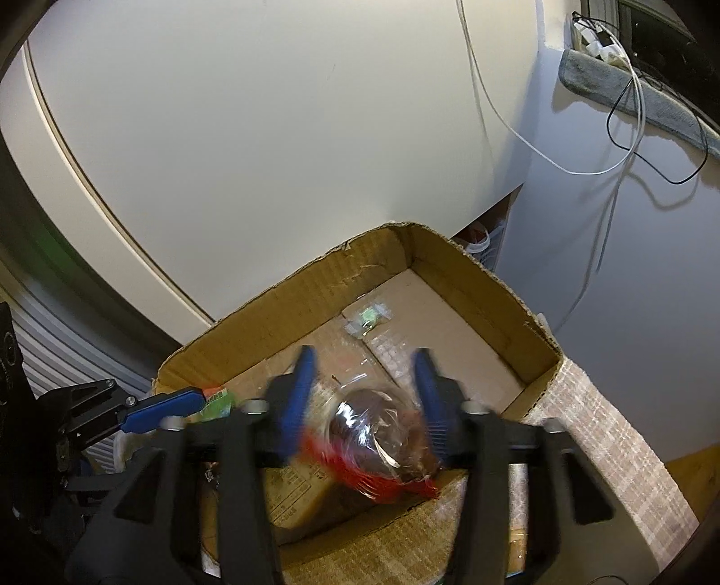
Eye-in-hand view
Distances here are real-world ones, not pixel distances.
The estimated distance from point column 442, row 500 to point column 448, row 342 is 0.126 meters.
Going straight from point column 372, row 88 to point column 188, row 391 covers 0.279 meters.
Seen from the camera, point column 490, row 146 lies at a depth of 0.367 meters.
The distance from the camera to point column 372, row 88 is 0.210 meters.
